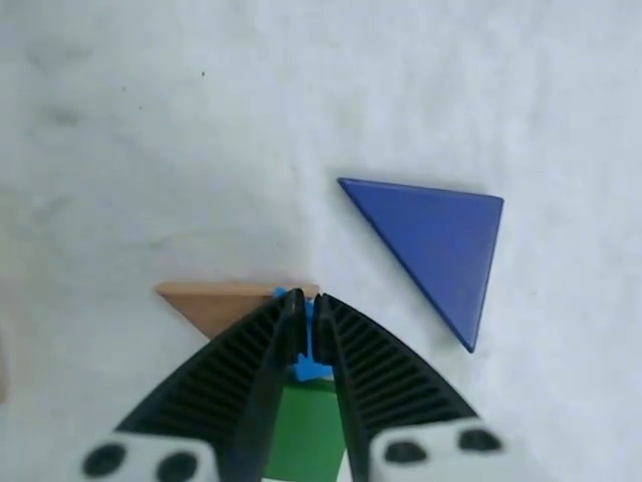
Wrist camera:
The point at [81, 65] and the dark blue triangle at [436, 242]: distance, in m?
0.109

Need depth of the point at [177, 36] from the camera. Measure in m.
0.123

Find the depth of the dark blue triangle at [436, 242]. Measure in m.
0.128

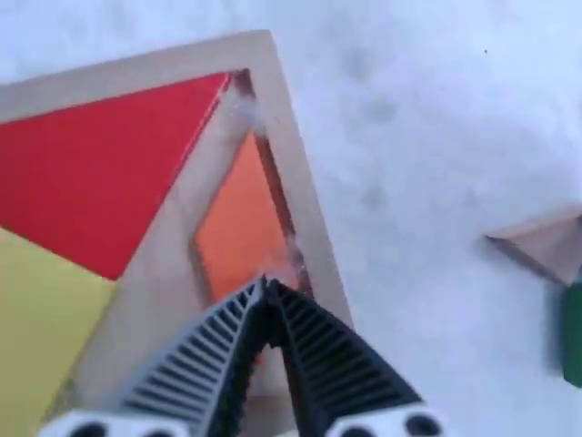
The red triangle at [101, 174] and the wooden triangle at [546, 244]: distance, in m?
0.144

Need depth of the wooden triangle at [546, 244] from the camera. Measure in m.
0.140

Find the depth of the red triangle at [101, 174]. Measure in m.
0.115

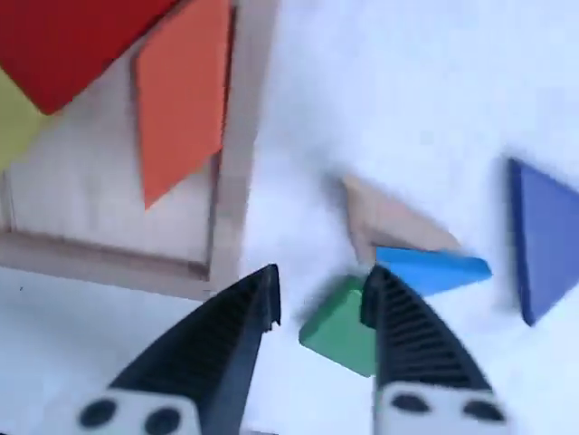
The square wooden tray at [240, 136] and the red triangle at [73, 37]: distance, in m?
0.050

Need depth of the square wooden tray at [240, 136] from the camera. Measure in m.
0.125

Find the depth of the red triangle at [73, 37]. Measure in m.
0.109

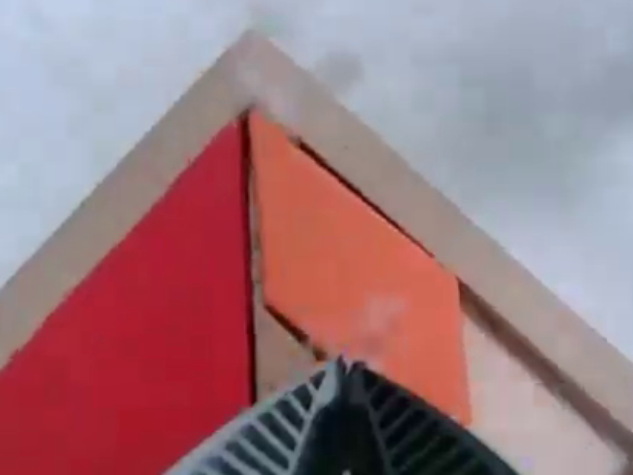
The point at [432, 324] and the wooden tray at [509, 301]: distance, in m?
0.015

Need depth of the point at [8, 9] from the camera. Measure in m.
0.141

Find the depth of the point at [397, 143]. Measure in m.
0.133

